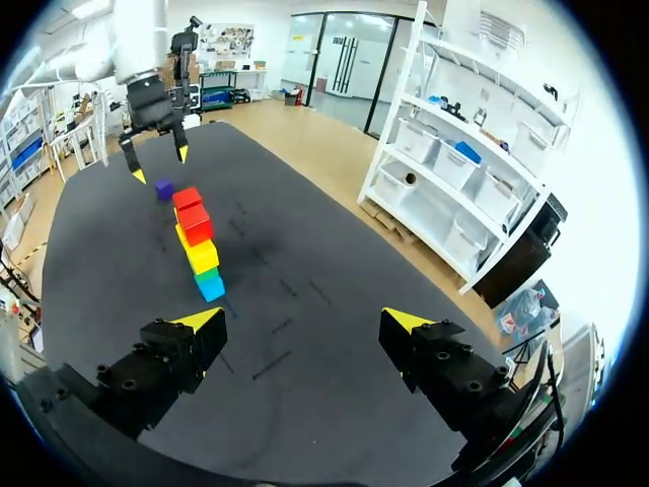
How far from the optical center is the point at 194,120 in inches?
80.21

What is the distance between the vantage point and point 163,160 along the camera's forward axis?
1.545 feet

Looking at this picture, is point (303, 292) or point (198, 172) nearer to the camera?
point (303, 292)

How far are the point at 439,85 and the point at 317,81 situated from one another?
263.4 cm

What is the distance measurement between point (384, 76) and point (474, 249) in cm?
265.9

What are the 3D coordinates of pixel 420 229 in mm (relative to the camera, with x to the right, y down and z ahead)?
(783, -49, 1398)

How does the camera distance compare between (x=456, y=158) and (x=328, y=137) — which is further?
(x=328, y=137)

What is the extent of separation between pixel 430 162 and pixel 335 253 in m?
1.282

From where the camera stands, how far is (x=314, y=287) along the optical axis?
307mm

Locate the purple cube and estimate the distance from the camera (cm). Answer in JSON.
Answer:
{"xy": [164, 189], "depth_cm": 35.6}

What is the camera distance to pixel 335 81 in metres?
2.883

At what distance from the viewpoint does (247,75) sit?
279.3 centimetres

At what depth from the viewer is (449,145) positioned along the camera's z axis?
3.297 ft

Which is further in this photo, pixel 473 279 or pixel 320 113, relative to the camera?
pixel 320 113

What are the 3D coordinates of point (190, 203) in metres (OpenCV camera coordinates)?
(-0.135, -0.037, 0.211)

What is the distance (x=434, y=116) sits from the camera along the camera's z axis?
1296 mm

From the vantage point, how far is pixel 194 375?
0.064 meters

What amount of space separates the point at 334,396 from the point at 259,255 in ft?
0.759
